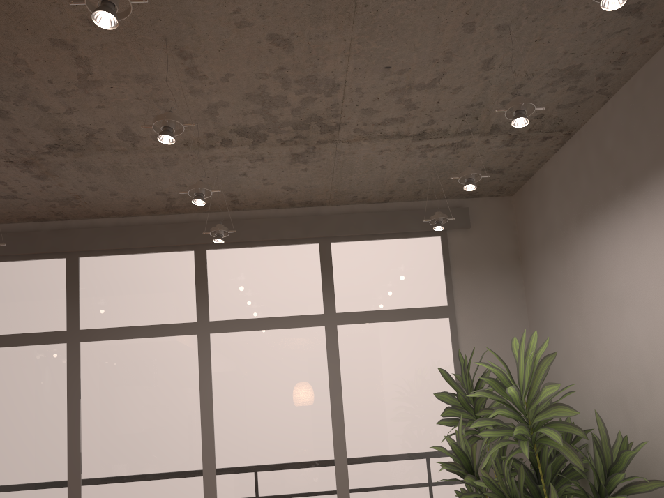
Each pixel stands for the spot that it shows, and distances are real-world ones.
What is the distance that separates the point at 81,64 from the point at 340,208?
103 inches

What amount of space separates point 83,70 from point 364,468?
3369mm

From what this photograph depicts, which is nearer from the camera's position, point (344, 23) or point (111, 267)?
point (344, 23)

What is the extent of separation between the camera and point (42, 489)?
4.52 meters

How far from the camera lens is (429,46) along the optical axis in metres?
3.00

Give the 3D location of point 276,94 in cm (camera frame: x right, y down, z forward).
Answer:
(-29, -81, 333)

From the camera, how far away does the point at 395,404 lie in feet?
15.8

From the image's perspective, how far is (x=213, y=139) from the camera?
12.5ft

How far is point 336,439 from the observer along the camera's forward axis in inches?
185

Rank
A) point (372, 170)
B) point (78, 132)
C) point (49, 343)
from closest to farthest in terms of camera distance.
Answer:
point (78, 132), point (372, 170), point (49, 343)

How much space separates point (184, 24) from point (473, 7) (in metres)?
1.23

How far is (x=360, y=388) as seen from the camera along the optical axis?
4823 mm

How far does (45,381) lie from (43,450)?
531mm

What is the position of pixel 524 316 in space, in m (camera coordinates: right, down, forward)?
(1.58, 0.55, 5.04)

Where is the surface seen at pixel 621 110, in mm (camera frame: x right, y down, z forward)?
(1628, -774, 3553)

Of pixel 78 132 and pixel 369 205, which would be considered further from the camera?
pixel 369 205

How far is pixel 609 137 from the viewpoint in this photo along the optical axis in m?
3.69

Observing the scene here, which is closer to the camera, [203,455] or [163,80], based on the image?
[163,80]

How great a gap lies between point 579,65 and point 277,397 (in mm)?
3104

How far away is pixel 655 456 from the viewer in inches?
128

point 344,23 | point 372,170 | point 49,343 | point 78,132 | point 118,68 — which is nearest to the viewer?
point 344,23

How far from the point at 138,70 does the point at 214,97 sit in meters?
0.43

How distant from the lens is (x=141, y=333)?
4846 mm
